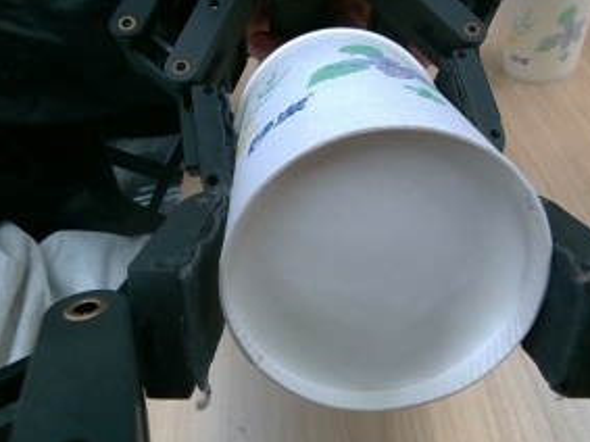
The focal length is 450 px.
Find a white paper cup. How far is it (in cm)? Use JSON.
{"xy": [388, 244], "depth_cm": 7.4}
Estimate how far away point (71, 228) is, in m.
0.376
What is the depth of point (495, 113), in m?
0.137
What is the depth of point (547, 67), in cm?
33.0
